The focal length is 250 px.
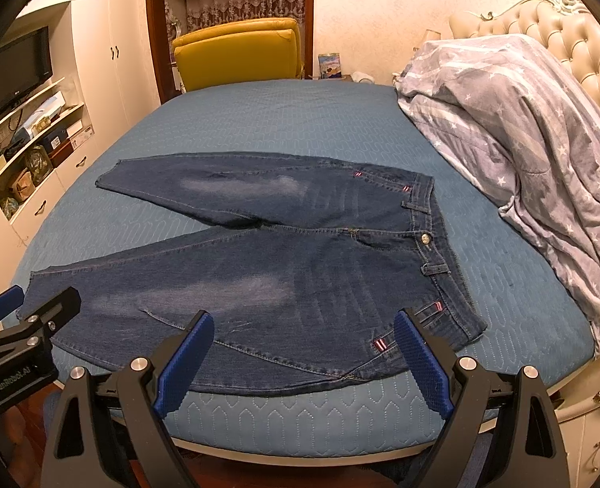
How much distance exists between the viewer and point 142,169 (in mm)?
612

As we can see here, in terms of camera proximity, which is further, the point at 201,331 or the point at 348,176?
the point at 348,176

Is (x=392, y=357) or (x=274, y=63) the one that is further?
(x=274, y=63)

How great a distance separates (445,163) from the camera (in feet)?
2.04

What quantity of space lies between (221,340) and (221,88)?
1.58 meters

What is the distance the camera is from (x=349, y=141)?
685 mm

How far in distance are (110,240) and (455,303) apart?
658 millimetres

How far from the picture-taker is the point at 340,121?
0.80 meters

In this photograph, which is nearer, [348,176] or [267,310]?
[267,310]

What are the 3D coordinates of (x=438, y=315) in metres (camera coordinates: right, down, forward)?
(0.194, 0.099, 0.300)

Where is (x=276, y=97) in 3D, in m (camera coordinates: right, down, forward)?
(-0.117, -0.713, 1.057)

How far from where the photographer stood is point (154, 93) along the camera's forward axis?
6.307 ft

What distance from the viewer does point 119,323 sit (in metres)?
0.30

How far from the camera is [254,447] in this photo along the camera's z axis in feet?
0.69

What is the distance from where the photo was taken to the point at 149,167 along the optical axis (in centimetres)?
61.5

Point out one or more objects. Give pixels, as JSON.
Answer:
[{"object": "grey star-pattern duvet", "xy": [515, 130]}]

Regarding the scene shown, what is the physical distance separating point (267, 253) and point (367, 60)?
222.9cm

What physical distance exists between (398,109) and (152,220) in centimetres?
108.7
